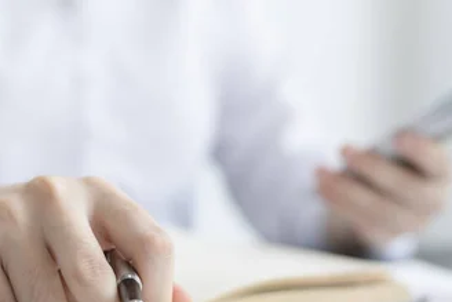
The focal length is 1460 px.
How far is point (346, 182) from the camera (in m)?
1.11
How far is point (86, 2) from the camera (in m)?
1.11
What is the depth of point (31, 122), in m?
1.09
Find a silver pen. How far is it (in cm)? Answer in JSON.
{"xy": [128, 287], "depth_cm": 66.0}
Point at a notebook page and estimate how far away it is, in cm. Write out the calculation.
Location: (250, 265)
Edge pixels: (175, 265), (382, 268)
Span in the image = √((382 − 175)² + (268 − 265)²) = 207 px
Actual span ≈ 12.7 cm
Depth = focal length × actual span ÷ span in the image = 1460 × 12.7 ÷ 207 = 89.6 cm
